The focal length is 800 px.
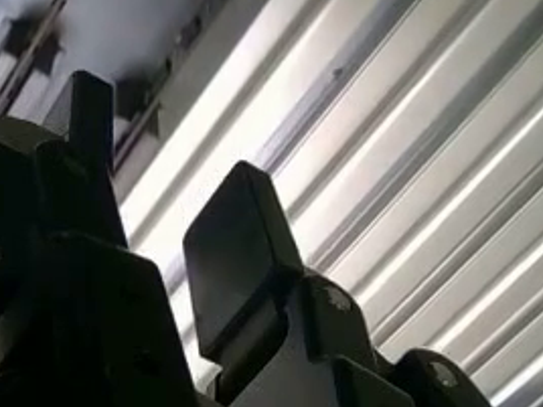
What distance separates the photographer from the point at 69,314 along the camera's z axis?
84mm

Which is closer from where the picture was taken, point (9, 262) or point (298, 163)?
point (9, 262)

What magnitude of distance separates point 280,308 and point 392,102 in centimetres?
15.7

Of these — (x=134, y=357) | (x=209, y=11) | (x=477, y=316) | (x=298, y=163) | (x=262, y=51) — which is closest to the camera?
(x=134, y=357)

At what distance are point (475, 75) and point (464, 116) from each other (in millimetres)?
14

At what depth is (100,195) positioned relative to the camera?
10.5 centimetres

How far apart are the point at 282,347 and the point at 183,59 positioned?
138mm

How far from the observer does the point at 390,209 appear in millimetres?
286

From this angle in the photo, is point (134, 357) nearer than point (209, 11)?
Yes

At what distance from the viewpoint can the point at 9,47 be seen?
0.221m

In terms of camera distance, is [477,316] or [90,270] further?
[477,316]

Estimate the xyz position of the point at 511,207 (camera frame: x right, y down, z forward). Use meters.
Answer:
(0.081, 0.001, 0.292)

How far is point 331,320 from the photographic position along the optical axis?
114mm

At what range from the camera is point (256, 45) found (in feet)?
0.812

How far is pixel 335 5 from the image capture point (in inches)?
9.63

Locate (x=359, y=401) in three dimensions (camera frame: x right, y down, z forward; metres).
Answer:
(0.010, 0.023, 0.096)

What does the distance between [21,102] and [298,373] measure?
14.4cm

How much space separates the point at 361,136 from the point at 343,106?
0.52 inches

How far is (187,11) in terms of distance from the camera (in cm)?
22.8

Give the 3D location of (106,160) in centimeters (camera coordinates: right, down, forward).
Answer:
(-2.5, -0.6, 11.9)

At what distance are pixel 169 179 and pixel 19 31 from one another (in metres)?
0.073

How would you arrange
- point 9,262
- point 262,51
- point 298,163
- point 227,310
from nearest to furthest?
1. point 9,262
2. point 227,310
3. point 262,51
4. point 298,163

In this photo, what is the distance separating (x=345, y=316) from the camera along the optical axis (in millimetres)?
117
